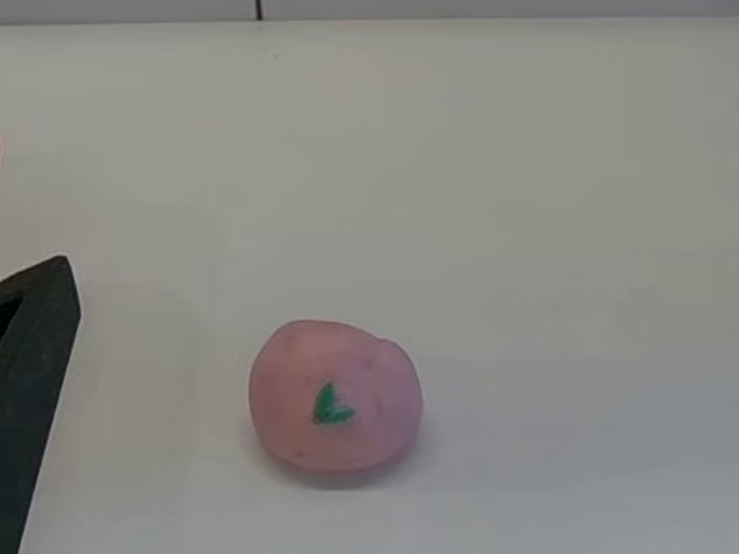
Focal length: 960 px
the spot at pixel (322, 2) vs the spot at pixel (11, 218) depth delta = 16.4 cm
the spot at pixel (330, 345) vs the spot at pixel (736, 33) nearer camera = the spot at pixel (330, 345)
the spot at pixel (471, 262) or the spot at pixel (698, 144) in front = the spot at pixel (471, 262)
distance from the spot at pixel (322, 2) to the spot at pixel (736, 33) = 26.9 cm
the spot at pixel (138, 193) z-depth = 49.6 cm
